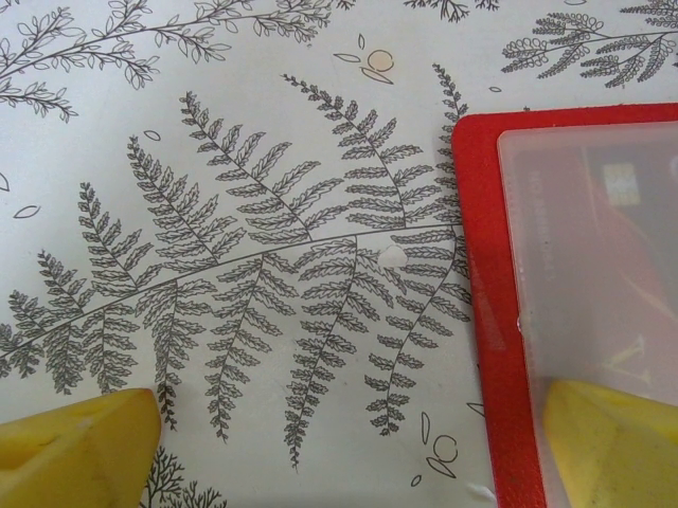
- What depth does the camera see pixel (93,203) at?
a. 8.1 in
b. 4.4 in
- b
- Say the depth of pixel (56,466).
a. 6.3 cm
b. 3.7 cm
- a
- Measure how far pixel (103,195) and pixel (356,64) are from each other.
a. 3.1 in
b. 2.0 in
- a
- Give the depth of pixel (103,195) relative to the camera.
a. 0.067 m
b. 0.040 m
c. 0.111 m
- c
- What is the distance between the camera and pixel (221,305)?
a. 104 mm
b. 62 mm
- a
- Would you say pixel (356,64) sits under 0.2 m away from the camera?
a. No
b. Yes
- b
